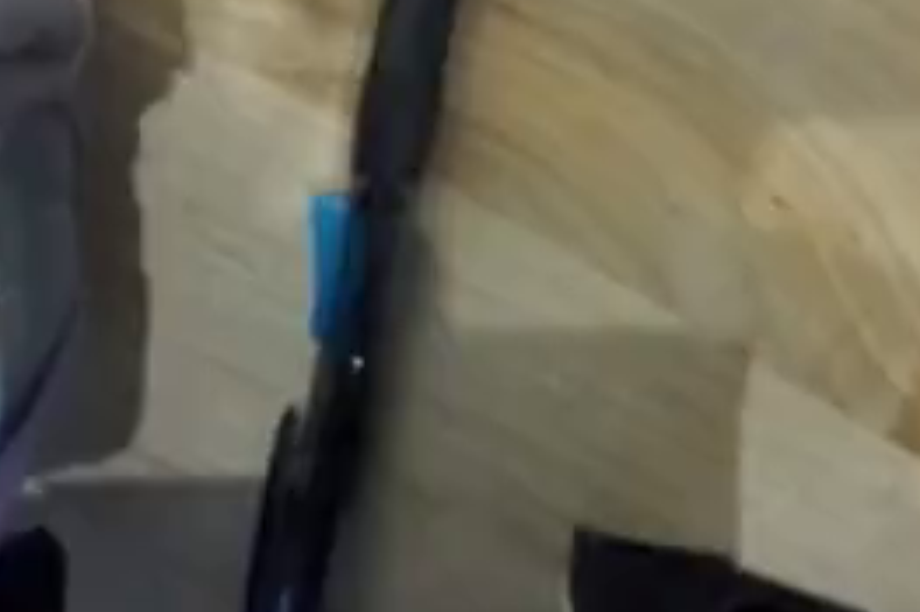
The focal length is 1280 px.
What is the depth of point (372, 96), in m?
0.183
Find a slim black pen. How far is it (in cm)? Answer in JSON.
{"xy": [330, 386], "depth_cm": 19.6}
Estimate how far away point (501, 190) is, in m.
0.193
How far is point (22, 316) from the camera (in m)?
0.167
